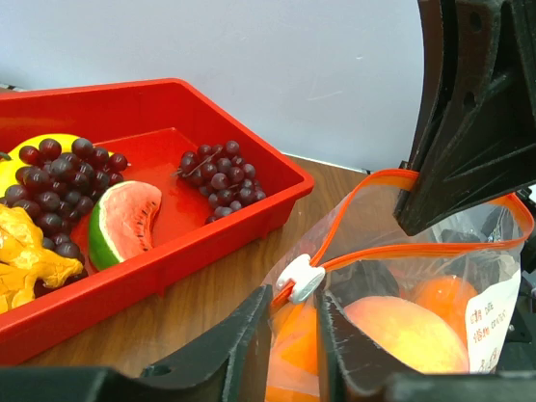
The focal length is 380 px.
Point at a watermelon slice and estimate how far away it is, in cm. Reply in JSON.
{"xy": [125, 211], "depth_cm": 39.7}
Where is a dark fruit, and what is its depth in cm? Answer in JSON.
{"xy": [33, 209], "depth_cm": 33.6}
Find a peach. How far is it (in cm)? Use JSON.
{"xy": [371, 313], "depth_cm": 20.0}
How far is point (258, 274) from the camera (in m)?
0.438
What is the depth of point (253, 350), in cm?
10.2
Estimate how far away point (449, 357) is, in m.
0.191
